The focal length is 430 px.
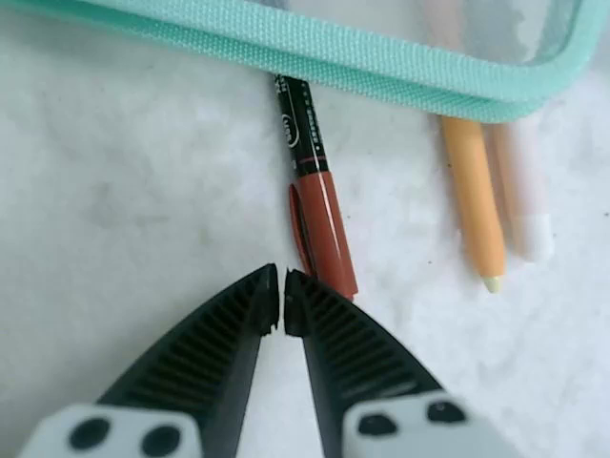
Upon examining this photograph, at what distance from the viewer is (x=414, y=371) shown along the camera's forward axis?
94 mm

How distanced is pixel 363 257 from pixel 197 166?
74 millimetres

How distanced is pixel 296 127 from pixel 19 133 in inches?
3.86

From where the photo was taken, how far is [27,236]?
5.79 inches

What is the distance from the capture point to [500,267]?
17.6 centimetres

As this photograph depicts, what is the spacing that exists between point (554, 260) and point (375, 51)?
12.9cm

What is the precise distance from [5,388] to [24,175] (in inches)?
2.92

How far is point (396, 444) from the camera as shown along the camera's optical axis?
2.78 inches

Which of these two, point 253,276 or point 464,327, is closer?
point 253,276

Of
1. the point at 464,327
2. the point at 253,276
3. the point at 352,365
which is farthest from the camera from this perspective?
the point at 464,327

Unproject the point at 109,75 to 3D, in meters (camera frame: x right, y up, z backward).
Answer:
(-0.074, 0.055, -0.156)

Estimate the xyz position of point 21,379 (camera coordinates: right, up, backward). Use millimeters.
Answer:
(-101, -52, -148)

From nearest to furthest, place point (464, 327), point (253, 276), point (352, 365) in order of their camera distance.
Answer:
point (352, 365) < point (253, 276) < point (464, 327)

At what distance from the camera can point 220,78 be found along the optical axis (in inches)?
6.39

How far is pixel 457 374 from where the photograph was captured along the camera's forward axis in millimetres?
184

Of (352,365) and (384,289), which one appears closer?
(352,365)

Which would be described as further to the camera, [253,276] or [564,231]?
[564,231]

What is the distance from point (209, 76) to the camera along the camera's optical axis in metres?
0.161

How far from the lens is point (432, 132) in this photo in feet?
0.600

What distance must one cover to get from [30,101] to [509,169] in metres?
0.186

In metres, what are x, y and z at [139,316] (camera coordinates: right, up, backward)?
(-0.063, -0.032, -0.156)

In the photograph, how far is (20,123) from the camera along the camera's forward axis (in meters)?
0.152
